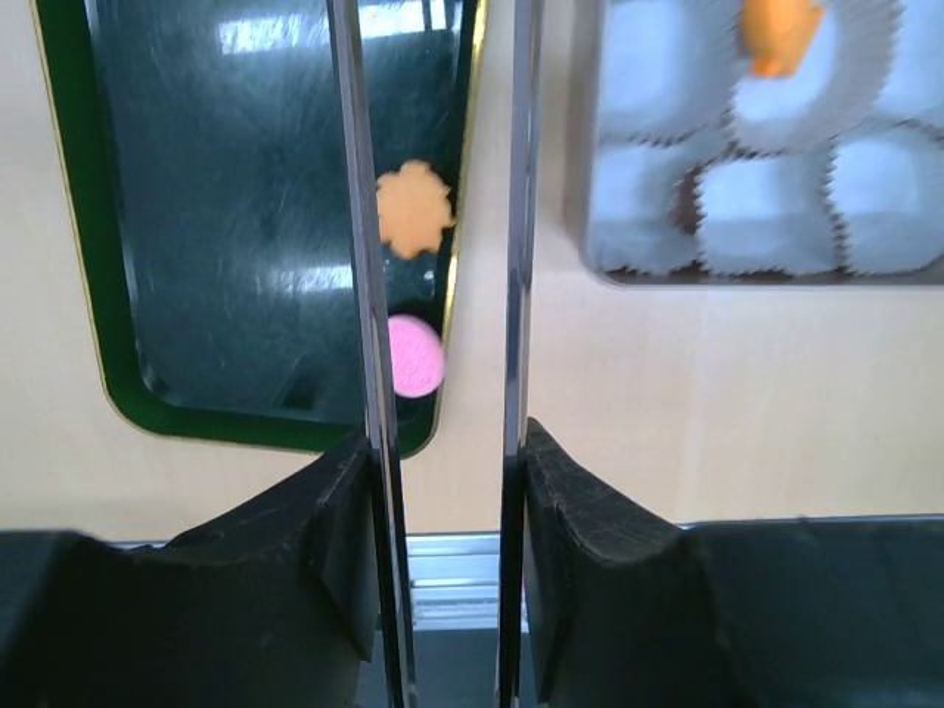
Q: Tell me the sideways distance I'd have to cover to line up with the orange star cookie seen at <415, 207>.
A: Left: 2.2 centimeters
Q: Determine how far the end effector tips are from the pink round cookie seen at <418, 354>.
A: 15.3 centimeters
Q: Should the TCP slide left or right to align with the dark green tray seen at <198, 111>?
A: Left
Q: In the approach direction, what's the distance between the fingertips and the dark green tray?
A: 17.9 centimeters
Q: How far is the orange star cookie seen at <415, 207> beyond where the jaws currently end, along the gripper axis?
A: 14.3 centimeters
